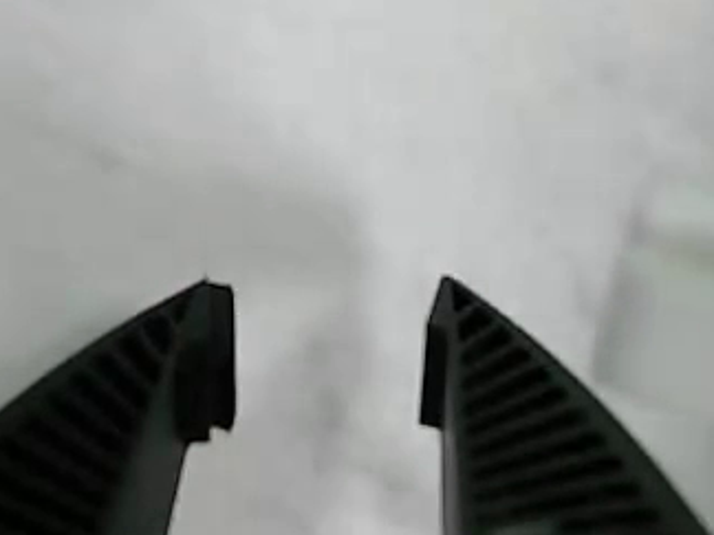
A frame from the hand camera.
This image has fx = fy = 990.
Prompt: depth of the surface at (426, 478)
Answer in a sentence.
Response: Looking through the camera, the surface at (426, 478) is about 5.9 in away.

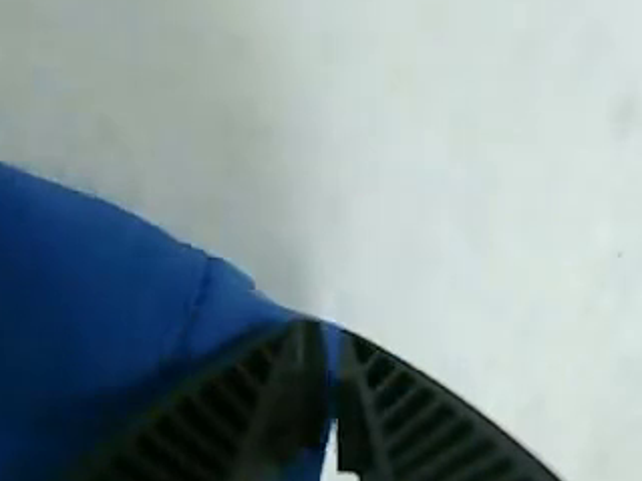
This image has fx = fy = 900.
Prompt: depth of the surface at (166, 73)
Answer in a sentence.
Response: Looking through the camera, the surface at (166, 73) is about 5.5 in away.

